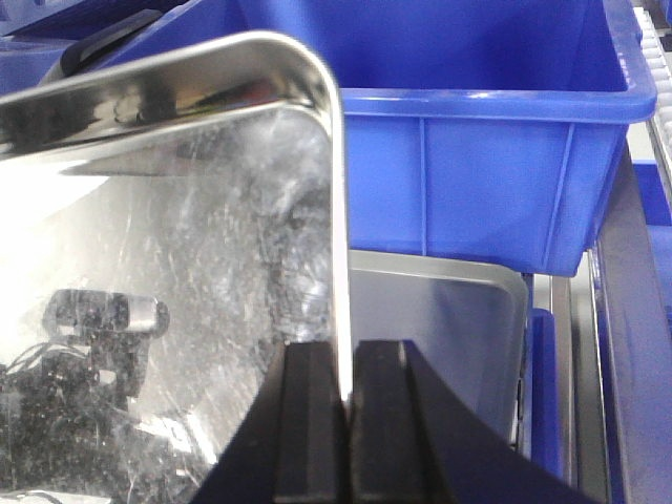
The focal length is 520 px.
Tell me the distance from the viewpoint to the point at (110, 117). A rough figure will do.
18 cm or so.
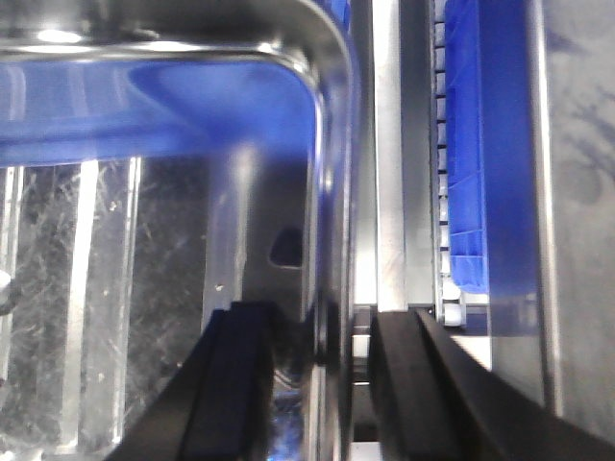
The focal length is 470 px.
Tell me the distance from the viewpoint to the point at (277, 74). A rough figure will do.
13 cm or so.
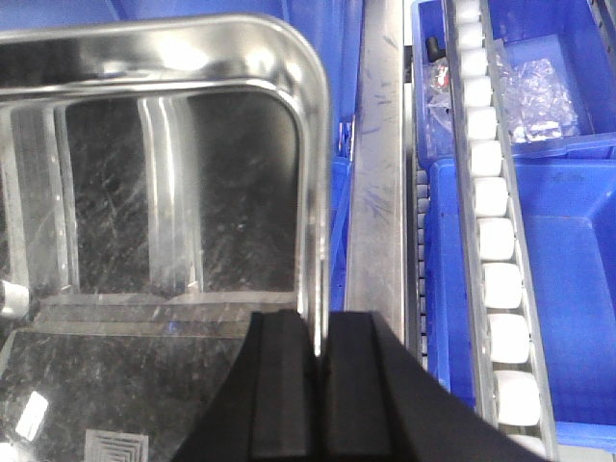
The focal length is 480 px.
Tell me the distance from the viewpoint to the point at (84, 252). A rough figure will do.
21 cm or so.
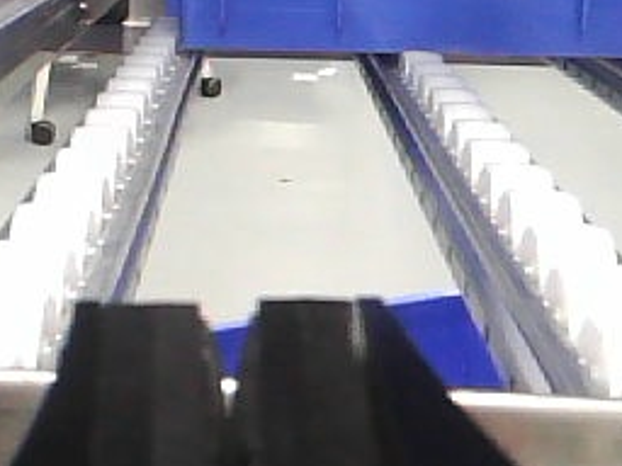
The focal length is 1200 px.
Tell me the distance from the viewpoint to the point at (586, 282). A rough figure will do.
34 cm or so.
